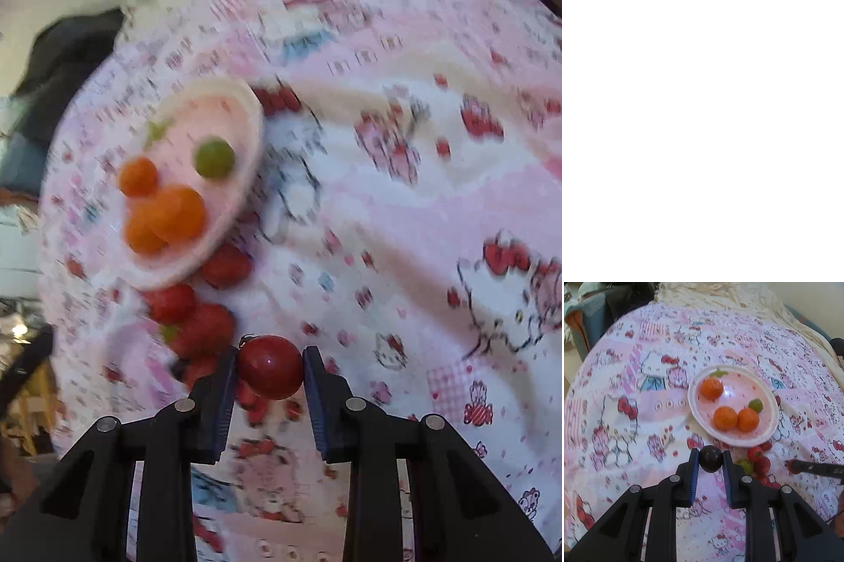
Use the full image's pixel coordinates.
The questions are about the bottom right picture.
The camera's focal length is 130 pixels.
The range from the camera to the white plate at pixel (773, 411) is 0.266 m.
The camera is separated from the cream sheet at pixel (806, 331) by 0.585 m.
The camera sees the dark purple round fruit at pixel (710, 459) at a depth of 0.111 m.
